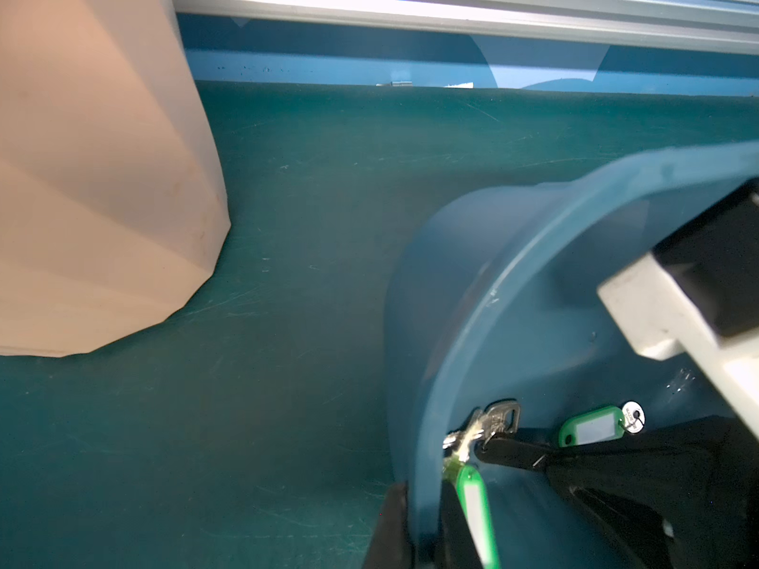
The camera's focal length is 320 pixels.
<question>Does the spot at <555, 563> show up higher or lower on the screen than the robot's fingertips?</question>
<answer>lower</answer>
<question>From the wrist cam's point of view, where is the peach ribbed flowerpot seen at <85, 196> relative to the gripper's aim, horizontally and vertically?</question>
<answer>11.2 centimetres left, 6.8 centimetres up</answer>
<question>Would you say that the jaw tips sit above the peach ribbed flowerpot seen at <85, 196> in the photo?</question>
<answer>no</answer>
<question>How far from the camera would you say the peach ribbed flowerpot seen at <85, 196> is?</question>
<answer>approx. 10.6 centimetres</answer>
